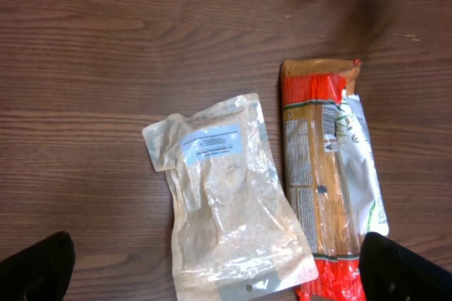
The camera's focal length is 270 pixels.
Please estimate the real-world length of the pale blue label, taking its longest visible dimension. Answer in cm. A rough figure will do. Number only.
=> 7
the pale blue label, width
Answer in cm. A rough figure will do. Number only.
=> 3
How far from the pale blue label at (212,142) is the black barcode at (329,108)? Answer in cm. A rough figure will do. Number only.
=> 14
